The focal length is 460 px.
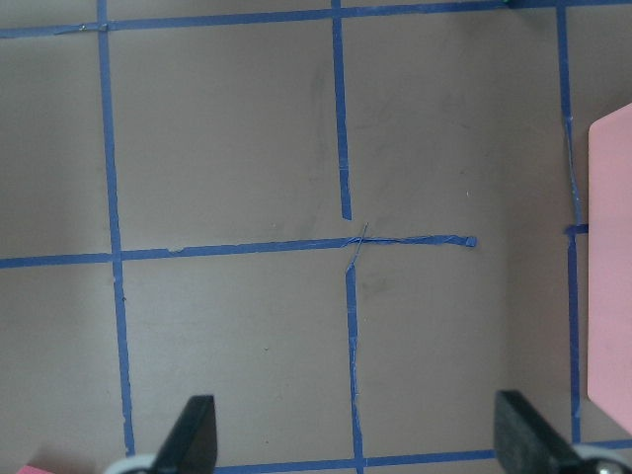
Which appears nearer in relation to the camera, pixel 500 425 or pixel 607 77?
pixel 500 425

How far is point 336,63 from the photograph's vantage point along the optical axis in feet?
1.551

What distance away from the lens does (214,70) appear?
472mm

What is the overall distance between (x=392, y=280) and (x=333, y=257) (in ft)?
0.220

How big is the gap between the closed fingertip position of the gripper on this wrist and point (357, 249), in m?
0.324

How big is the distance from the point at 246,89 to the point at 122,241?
0.204 m

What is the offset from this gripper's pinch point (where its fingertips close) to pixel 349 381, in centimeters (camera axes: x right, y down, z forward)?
(2.1, 9.3, 32.5)

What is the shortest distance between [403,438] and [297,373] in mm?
133

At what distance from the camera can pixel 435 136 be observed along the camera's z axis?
1.562ft

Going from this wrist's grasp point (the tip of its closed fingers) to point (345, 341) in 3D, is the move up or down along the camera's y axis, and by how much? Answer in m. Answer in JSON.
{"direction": "down", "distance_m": 0.050}

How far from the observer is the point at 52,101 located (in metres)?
0.472

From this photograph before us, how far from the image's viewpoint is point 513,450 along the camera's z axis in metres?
0.132

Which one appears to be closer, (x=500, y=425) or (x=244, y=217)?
(x=500, y=425)

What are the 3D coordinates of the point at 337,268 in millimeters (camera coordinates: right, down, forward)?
(21, 31, 480)

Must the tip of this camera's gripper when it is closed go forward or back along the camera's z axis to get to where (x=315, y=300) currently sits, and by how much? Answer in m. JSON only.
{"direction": "forward", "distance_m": 0.321}

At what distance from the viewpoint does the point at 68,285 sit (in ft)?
1.574

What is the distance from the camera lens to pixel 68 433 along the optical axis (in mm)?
486

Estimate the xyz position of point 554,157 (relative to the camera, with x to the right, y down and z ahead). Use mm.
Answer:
(248, -85, 478)

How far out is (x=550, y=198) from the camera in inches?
18.88

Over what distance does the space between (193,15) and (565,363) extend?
0.533 meters

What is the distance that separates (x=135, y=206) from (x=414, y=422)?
370mm

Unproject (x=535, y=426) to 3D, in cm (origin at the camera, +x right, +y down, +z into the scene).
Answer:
(5.8, 5.0, 12.1)

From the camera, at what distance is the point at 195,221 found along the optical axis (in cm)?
47.8

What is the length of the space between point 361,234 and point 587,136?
256mm

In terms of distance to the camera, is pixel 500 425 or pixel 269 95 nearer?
pixel 500 425
